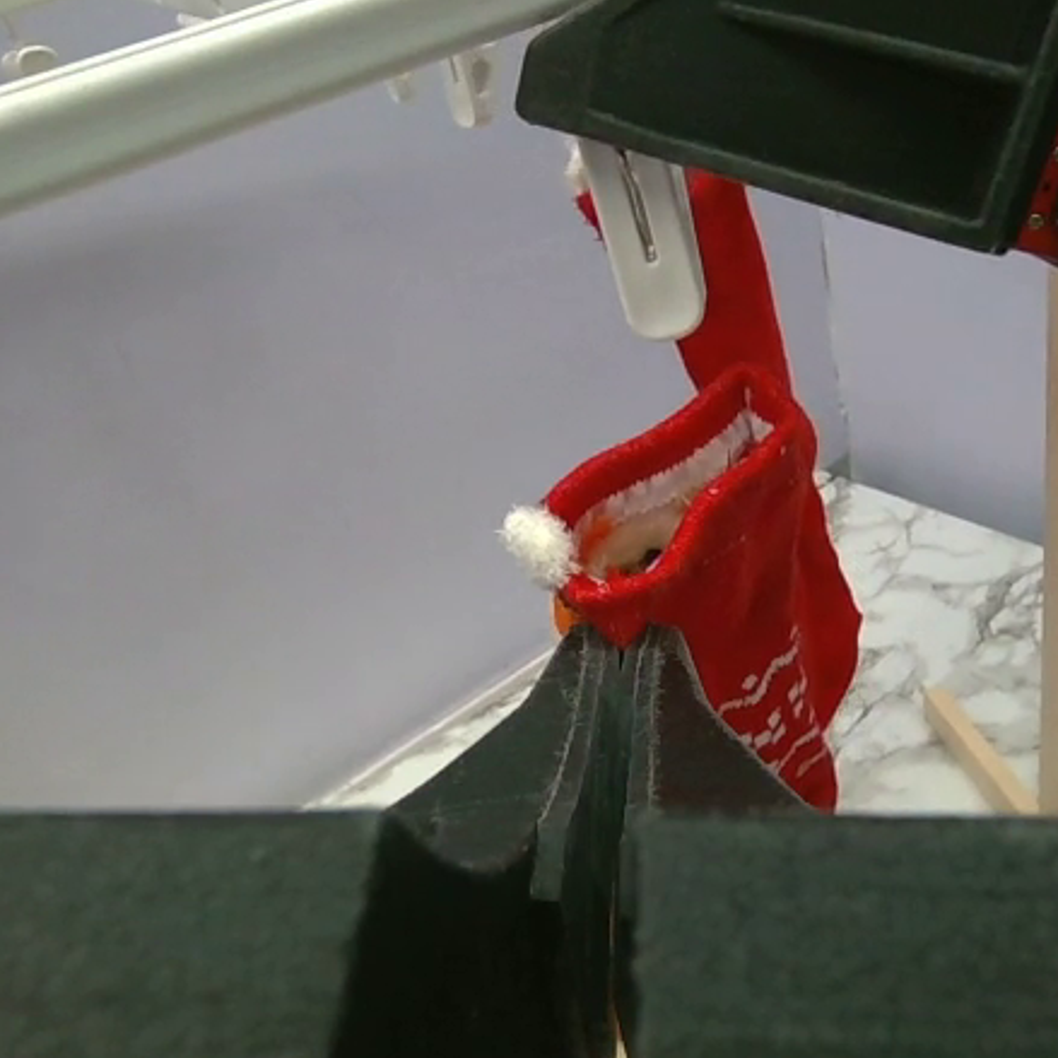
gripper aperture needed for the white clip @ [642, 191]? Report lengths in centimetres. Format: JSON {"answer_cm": 1.6}
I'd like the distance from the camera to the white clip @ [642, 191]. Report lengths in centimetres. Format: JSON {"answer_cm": 16.6}
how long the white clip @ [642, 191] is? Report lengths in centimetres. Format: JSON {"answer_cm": 3.4}
